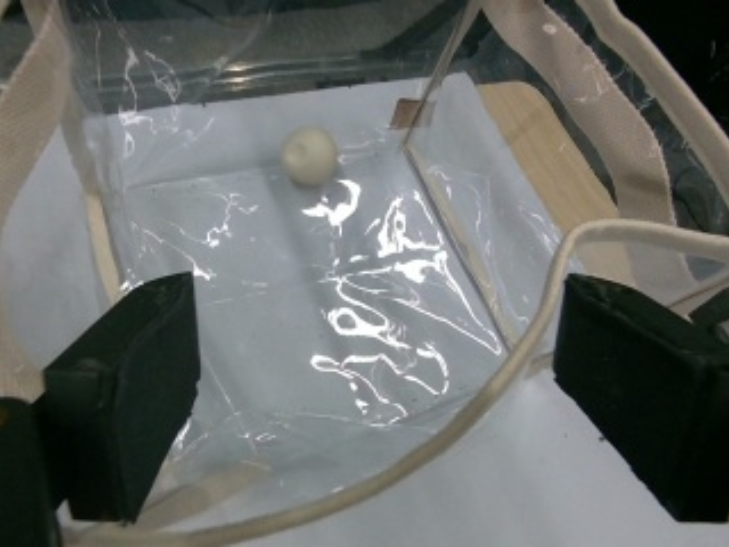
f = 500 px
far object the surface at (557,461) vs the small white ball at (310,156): the small white ball at (310,156)
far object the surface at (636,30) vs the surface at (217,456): the surface at (217,456)
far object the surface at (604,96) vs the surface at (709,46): the surface at (709,46)
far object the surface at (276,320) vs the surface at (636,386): the surface at (276,320)
